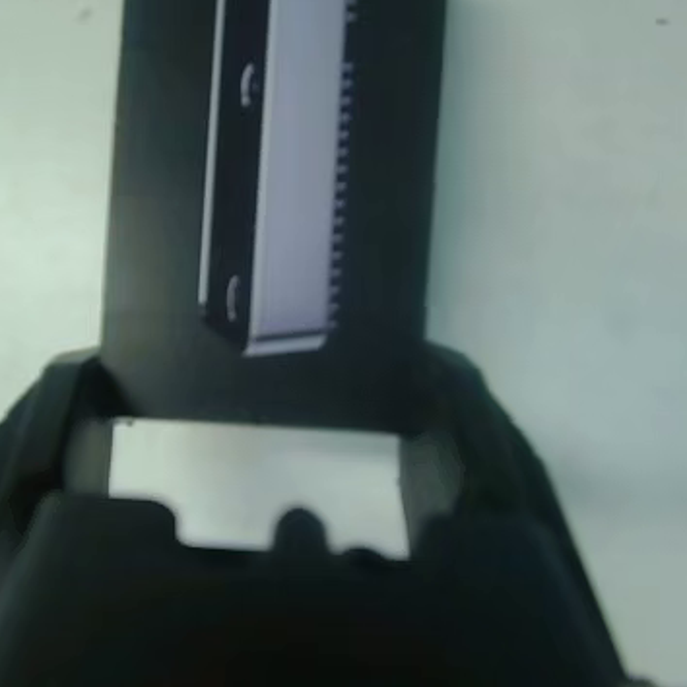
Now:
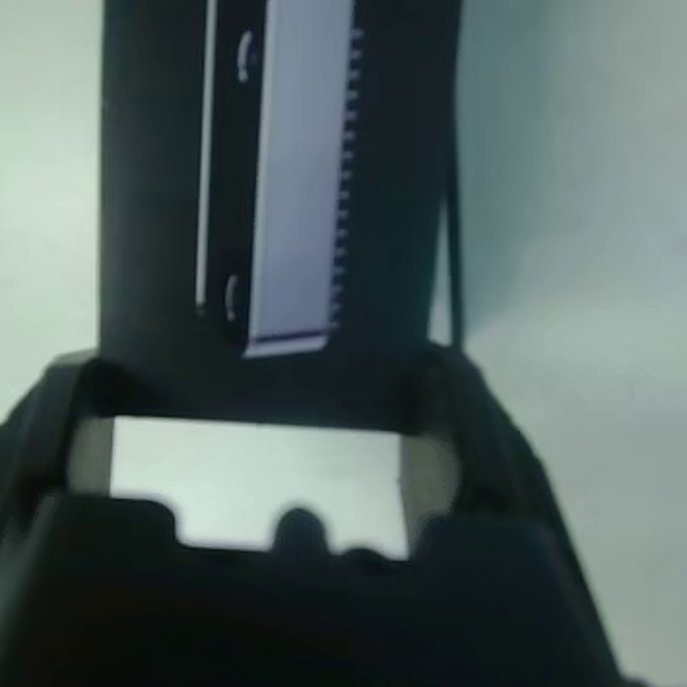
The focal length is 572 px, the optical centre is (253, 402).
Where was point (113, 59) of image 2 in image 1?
moved
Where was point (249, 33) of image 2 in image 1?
moved
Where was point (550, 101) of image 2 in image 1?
[513, 163]
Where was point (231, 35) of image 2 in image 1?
moved
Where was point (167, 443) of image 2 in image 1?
hidden
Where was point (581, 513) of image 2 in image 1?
hidden
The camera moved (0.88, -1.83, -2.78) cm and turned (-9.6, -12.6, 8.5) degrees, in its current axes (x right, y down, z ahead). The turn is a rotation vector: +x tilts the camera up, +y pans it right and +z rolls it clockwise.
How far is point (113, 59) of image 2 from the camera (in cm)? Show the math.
Match in image 1: it moved, so can't triangulate
Depth ≈ 9.5 cm
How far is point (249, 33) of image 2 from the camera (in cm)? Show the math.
Match in image 1: it moved, so can't triangulate
Depth ≈ 9.2 cm
